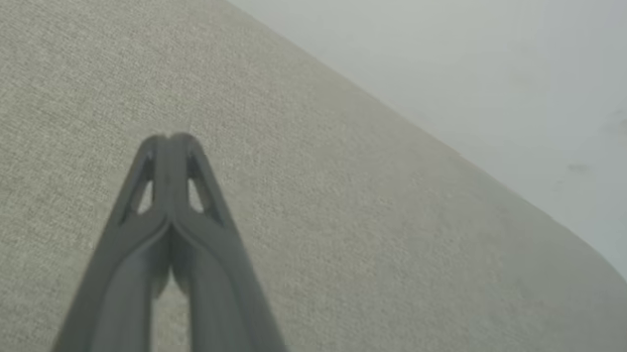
Could you estimate how far the spot at <12, 288> is from the camera? I need it in centimetres.
Answer:
16.1
Depth estimate for the spot at <16, 216>, please. I need it in centimetres.
Answer:
17.3
Which of the spot at <389, 282> and the spot at <7, 183> is at the front, depth-wise?
Answer:
spot at <7, 183>
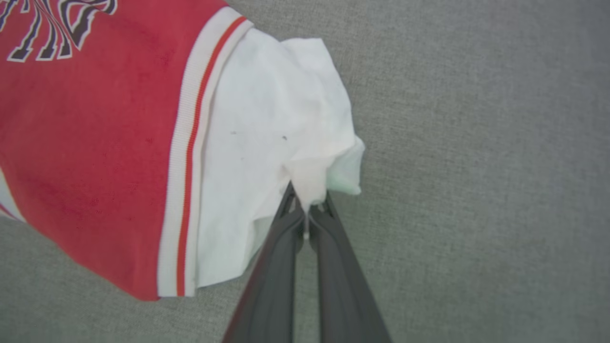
Could you estimate how far the spot at <268, 49> is from the camera? I need it in centimetres.
Answer:
12.1
Depth estimate for the spot at <382, 186>, please. I need it in centimetres.
Answer:
12.8
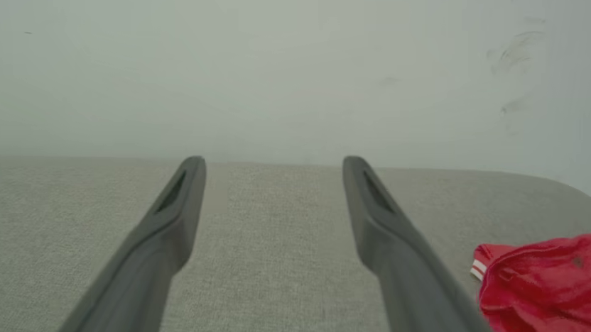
Could you estimate how far the spot at <60, 115> is from the camera? I need it in centimetres.
Answer:
65.1
Depth estimate for the spot at <213, 106>, please. I need it in centimetres.
Answer:
62.0
